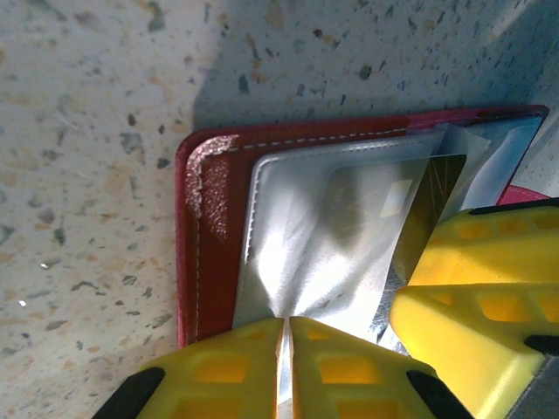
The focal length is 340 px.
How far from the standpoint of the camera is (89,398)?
73mm

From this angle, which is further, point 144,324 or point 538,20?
point 538,20

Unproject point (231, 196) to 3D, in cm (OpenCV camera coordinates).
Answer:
(-0.9, -0.2, 6.4)

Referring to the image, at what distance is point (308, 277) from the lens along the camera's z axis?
90 mm

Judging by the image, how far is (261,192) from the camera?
2.64 inches

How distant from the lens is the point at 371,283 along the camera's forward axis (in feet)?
0.369

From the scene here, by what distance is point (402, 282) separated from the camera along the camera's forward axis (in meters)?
0.125

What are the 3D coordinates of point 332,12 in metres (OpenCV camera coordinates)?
(0.010, -0.036, 0.061)

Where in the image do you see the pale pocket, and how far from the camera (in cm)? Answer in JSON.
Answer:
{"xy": [288, 236], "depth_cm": 7.8}

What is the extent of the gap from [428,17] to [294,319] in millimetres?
78

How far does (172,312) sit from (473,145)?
0.099 m

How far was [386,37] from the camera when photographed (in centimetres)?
7.2

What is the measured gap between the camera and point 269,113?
64mm

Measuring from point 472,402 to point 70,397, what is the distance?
0.314 feet

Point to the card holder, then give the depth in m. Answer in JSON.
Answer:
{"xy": [205, 227], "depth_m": 0.064}

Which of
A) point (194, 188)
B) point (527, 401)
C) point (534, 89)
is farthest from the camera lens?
point (534, 89)

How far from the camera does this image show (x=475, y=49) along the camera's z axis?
9.6 cm

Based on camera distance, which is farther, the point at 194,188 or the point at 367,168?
the point at 367,168

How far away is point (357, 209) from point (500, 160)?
0.082 m
